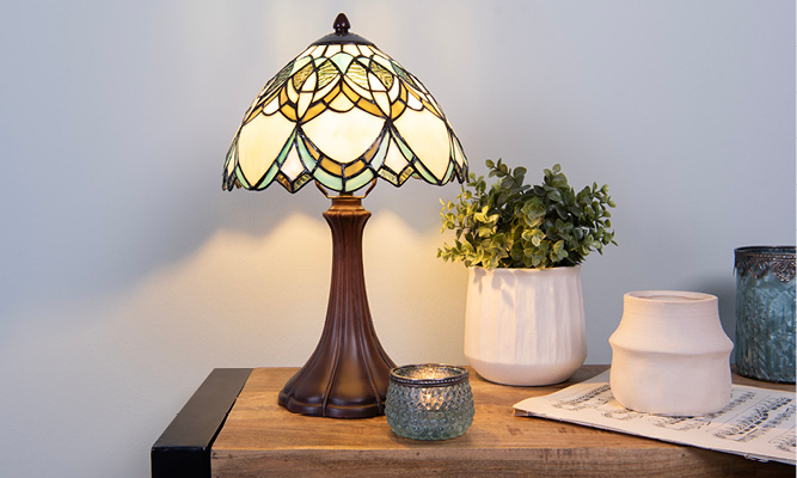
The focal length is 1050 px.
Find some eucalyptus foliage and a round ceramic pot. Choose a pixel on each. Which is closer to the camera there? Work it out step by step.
Eucalyptus foliage: pixel (526, 221), depth ≈ 118.5 cm
Round ceramic pot: pixel (670, 354), depth ≈ 106.8 cm
Depths: 106.8 < 118.5
Answer: round ceramic pot
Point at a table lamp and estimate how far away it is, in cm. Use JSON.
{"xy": [344, 157], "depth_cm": 104.1}
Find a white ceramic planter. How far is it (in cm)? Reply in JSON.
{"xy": [525, 324], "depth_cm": 119.1}
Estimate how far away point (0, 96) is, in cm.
133.0
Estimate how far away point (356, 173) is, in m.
1.039
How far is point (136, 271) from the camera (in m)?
1.357
